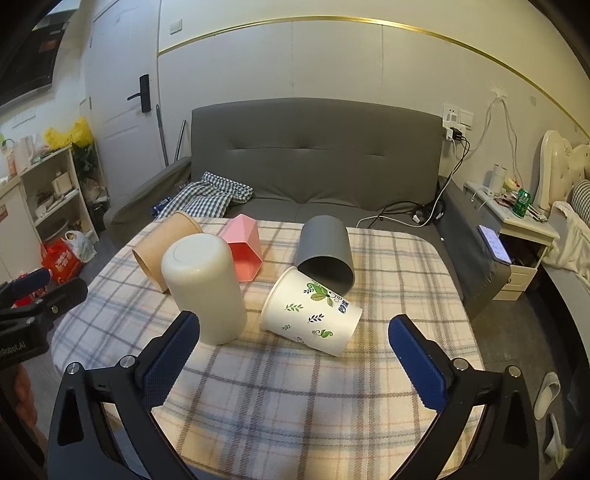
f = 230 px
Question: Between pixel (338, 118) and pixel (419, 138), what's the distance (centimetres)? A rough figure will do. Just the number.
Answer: 34

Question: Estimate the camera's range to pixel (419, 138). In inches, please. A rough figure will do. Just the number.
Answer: 29

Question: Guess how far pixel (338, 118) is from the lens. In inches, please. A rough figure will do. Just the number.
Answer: 31

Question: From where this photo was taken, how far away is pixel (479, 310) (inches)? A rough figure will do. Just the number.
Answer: 20

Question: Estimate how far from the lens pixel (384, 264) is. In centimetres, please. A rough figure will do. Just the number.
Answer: 33

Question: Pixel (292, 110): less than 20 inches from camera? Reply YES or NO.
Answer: NO

